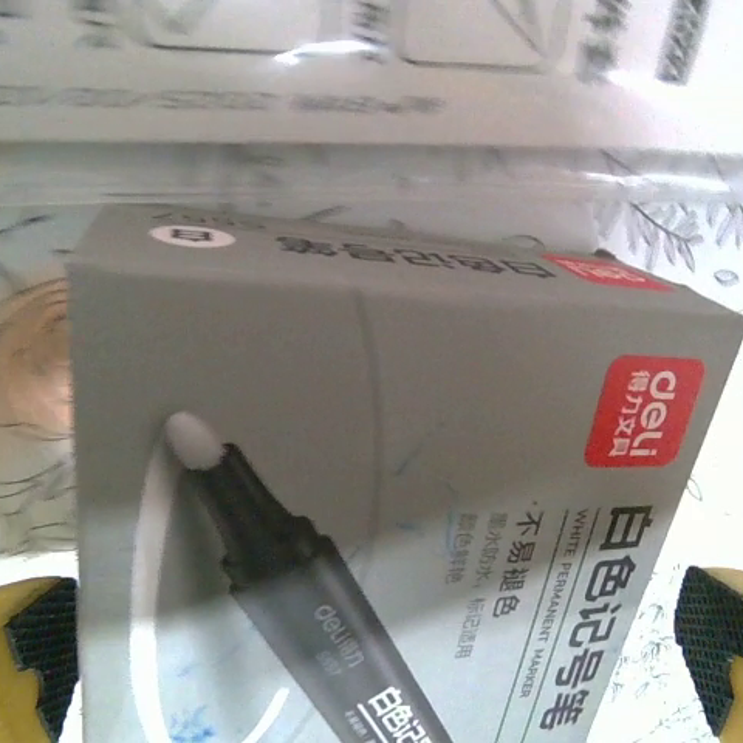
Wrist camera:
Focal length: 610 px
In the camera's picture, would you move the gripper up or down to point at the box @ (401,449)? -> Up
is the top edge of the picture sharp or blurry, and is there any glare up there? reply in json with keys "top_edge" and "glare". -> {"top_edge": "blurry", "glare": true}
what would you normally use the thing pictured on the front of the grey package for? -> it's a marker, used for writing or making marks on surfaces.
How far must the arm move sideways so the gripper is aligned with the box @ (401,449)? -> Right: 0.2 cm
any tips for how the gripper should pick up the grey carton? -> grip its sides gently, don't crush it
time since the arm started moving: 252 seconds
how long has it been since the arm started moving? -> it's been 252 seconds since the arm started moving.
